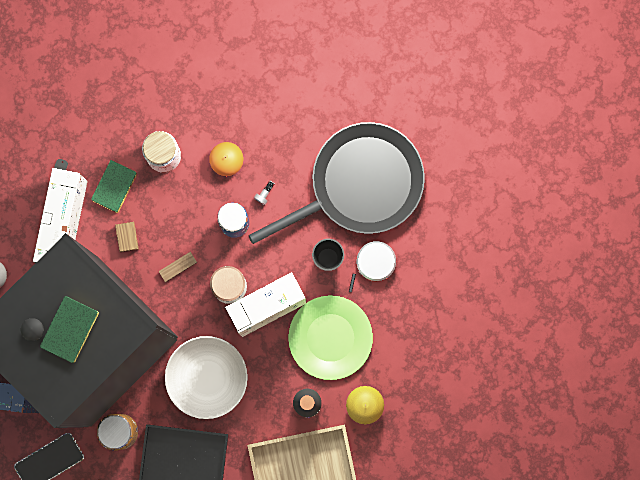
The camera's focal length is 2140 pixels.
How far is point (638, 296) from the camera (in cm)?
460.6
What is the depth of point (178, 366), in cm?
457.2
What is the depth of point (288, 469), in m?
4.572
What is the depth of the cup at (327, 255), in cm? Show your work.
Real span ≈ 6.6 cm
Opposite edges: (312, 255), (343, 255)
Span in the image = 343 - 312 = 31 px
Distance = focal length · real span / span in the image = 2140 · 6.6 / 31 = 455.6 cm
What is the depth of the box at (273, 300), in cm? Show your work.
Real span ≈ 15.2 cm
Opposite edges: (233, 322), (299, 287)
Span in the image = √((299 - 233)² + (322 - 287)²) = 75 px
Distance = focal length · real span / span in the image = 2140 · 15.2 / 75 = 433.7 cm
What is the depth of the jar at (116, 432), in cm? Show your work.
Real span ≈ 8.4 cm
Opposite edges: (97, 432), (137, 432)
Span in the image = 137 - 97 = 40 px
Distance = focal length · real span / span in the image = 2140 · 8.4 / 40 = 449.4 cm
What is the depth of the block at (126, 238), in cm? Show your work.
Real span ≈ 6.0 cm
Opposite edges: (124, 223), (129, 250)
Span in the image = √((129 - 124)² + (250 - 223)²) = 27 px
Distance = focal length · real span / span in the image = 2140 · 6.0 / 27 = 475.6 cm
